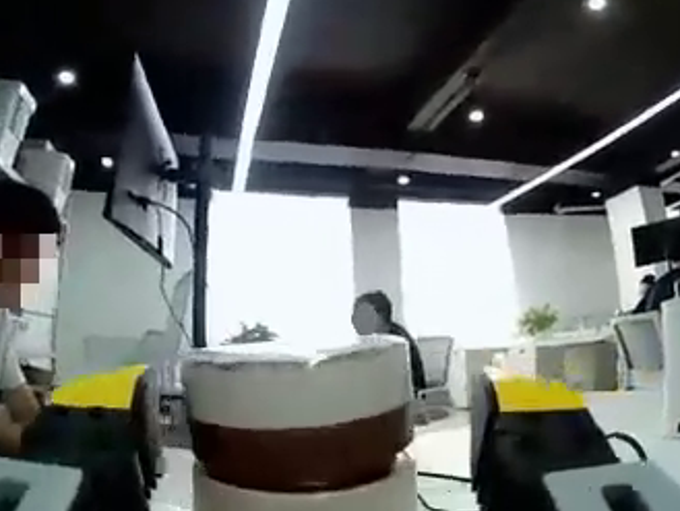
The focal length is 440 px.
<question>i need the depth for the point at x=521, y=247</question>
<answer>538.9 centimeters</answer>
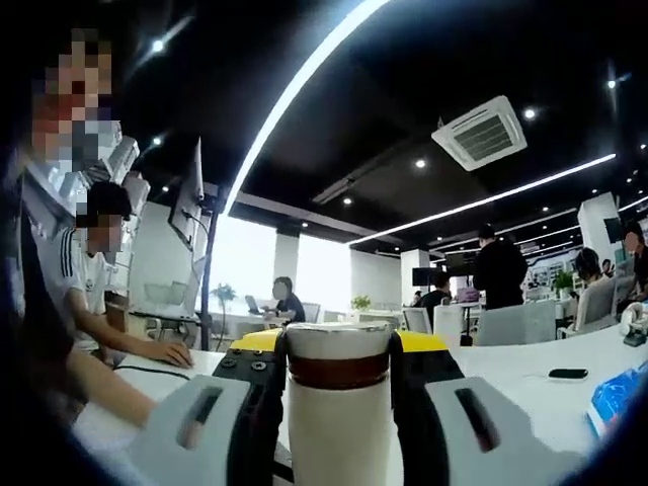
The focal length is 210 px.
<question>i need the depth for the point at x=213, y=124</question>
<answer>216.9 centimeters</answer>
